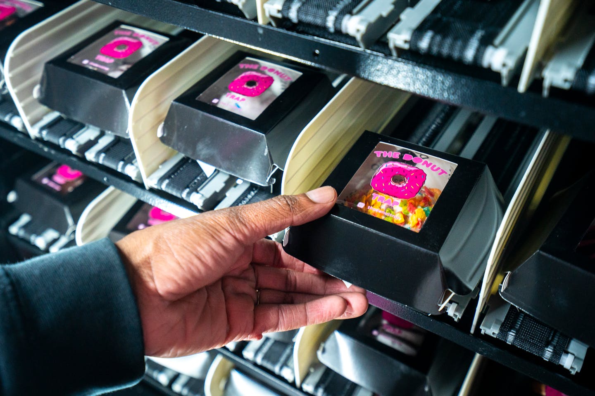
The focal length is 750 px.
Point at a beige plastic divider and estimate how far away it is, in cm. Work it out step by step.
Pixel: (522, 207)
Opposite edges: (470, 330), (556, 134)
Apparent size = √((556 - 470)² + (330 - 134)²) = 214 px
Physical size ≈ 14.4 cm
Depth = focal length × physical size / apparent size = 750 × 14.4 / 214 = 50.5 cm
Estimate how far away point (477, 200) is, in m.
0.500
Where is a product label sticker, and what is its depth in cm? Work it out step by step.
Pixel: (397, 185)
Opposite edges: (339, 194), (450, 177)
Apparent size = √((450 - 339)² + (194 - 177)²) = 112 px
Physical size ≈ 7.6 cm
Depth = focal length × physical size / apparent size = 750 × 7.6 / 112 = 50.9 cm
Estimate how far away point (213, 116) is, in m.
0.570
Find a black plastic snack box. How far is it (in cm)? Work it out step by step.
Pixel: (398, 245)
Opposite edges: (285, 238), (500, 220)
Apparent size = √((500 - 285)² + (238 - 220)²) = 216 px
Physical size ≈ 14.2 cm
Depth = focal length × physical size / apparent size = 750 × 14.2 / 216 = 49.3 cm
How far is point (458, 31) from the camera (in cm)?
44.0
